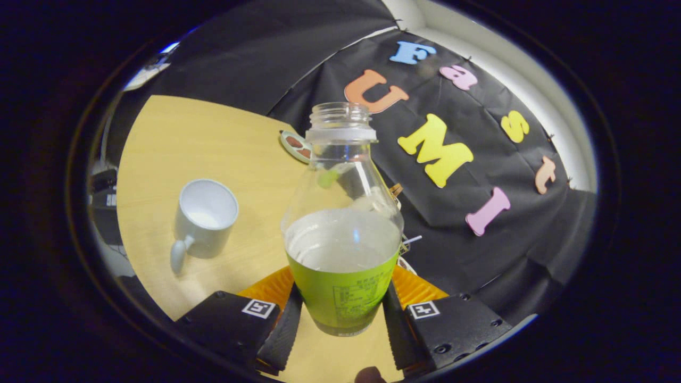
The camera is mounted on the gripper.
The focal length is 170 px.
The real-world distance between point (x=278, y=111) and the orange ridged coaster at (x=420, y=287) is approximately 117.8 centimeters.
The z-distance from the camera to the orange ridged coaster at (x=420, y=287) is 9.0 centimeters.
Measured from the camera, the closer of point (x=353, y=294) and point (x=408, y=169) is point (x=353, y=294).
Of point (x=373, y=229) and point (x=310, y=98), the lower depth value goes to point (x=373, y=229).
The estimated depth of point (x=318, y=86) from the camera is 80.3 centimeters.
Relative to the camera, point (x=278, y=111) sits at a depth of 91.5 centimeters.
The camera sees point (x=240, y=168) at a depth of 38.3 centimeters.
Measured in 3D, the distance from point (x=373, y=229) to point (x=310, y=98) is 104.1 centimeters.
